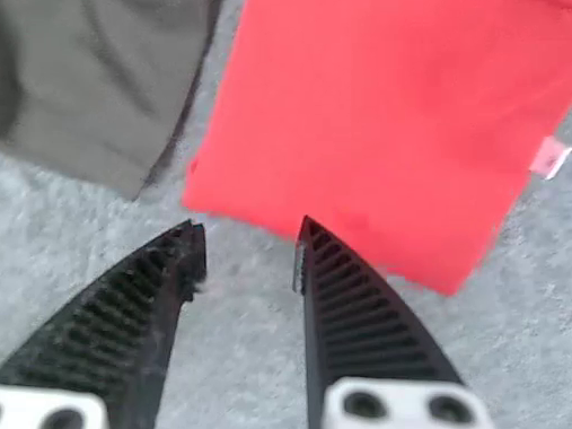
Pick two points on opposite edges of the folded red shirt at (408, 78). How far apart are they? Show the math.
True span: about 14.3 cm
Edge pixels: (240, 22), (555, 127)
Apparent span = sqrt((555 - 240)^2 + (127 - 22)^2) = 332 px
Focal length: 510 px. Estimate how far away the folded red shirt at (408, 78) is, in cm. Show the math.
Depth = focal length * true span / apparent span = 510 * 14.3 / 332 = 22.0 cm
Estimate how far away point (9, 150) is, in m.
0.23
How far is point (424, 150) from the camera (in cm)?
22.9
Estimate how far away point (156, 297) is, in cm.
10.7
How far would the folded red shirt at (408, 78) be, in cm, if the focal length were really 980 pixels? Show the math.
Depth = focal length * true span / apparent span = 980 * 14.3 / 332 = 42.2 cm
